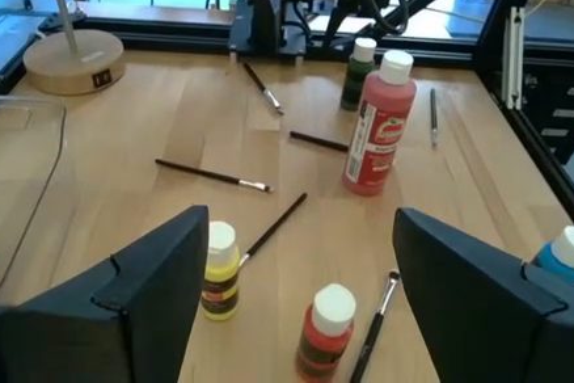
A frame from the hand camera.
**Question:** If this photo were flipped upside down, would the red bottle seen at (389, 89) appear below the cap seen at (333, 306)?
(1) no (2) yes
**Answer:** 2

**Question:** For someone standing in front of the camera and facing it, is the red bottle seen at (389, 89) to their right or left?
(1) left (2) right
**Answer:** 1

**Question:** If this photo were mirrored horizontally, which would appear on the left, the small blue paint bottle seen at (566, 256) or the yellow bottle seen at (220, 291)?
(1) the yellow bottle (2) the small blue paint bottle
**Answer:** 2

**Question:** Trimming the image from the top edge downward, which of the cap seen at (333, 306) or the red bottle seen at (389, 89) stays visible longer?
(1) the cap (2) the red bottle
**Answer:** 1

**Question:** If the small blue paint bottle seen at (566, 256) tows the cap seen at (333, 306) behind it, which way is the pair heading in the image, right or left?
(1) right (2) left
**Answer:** 1

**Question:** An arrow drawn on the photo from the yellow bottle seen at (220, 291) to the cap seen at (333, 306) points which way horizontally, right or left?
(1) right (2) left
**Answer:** 1

